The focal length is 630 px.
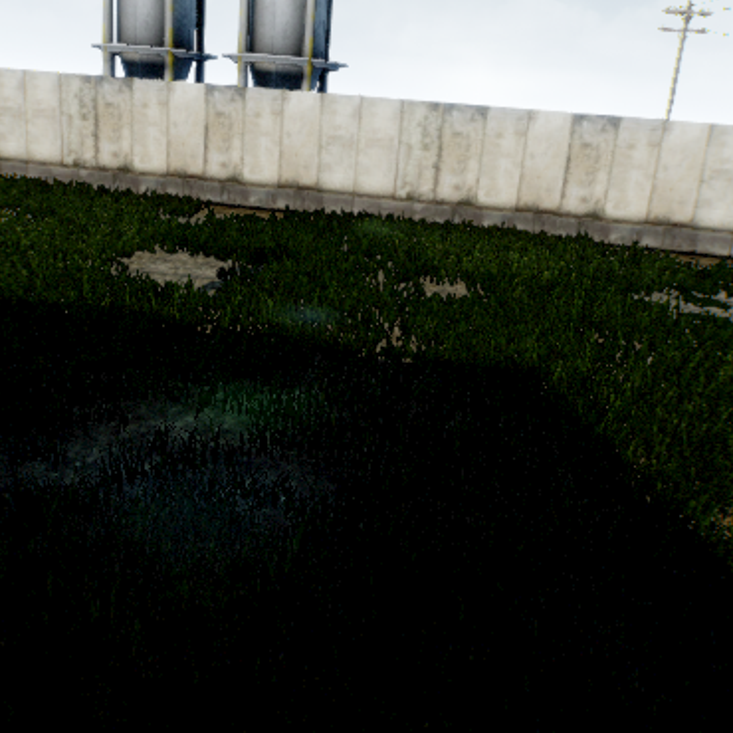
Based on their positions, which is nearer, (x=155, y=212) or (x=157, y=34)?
(x=155, y=212)

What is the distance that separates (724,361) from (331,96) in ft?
43.0

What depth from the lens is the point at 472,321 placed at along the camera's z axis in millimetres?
10332

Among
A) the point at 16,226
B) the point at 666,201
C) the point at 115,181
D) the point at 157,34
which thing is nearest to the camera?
the point at 16,226

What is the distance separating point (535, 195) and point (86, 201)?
12.9m

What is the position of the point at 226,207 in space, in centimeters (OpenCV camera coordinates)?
(-454, -518, 1993)

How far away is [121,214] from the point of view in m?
15.7

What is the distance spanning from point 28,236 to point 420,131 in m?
11.0

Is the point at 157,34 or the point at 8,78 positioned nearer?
the point at 8,78

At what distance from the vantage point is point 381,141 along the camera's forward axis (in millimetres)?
18282

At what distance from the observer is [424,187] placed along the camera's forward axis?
18.6 m

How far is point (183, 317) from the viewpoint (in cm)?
908

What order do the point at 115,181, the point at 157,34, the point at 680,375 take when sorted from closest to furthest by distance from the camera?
the point at 680,375 < the point at 115,181 < the point at 157,34

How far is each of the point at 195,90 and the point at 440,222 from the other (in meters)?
8.62

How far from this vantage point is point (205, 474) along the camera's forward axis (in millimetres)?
5698

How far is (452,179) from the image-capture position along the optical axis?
18.4 m

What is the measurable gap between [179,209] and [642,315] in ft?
42.9

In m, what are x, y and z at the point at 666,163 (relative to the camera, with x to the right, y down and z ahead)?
(8.51, -5.77, 17.53)

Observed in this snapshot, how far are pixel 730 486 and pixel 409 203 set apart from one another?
1401 cm

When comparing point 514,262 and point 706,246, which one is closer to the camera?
point 514,262

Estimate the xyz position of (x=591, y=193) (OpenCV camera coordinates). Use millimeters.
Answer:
(6554, -5066, 18099)

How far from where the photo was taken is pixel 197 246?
13826 millimetres

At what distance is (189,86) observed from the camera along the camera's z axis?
18.4m
